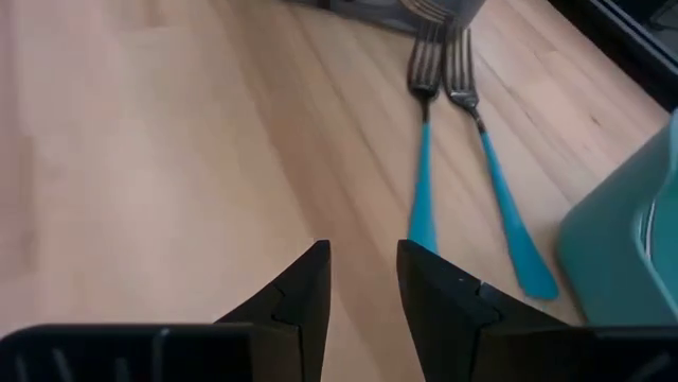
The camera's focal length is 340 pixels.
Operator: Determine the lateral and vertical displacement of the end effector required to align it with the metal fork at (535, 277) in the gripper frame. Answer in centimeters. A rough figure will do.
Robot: Right by 9 cm, down by 4 cm
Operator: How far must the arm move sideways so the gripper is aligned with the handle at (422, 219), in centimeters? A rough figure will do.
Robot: Right by 3 cm
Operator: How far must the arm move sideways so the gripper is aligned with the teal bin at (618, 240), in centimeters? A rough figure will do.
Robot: Right by 10 cm
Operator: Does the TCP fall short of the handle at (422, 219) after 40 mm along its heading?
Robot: Yes
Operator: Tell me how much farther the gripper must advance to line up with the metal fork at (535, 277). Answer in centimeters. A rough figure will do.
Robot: 5 cm
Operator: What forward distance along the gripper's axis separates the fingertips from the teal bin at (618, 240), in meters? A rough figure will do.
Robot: 0.02 m
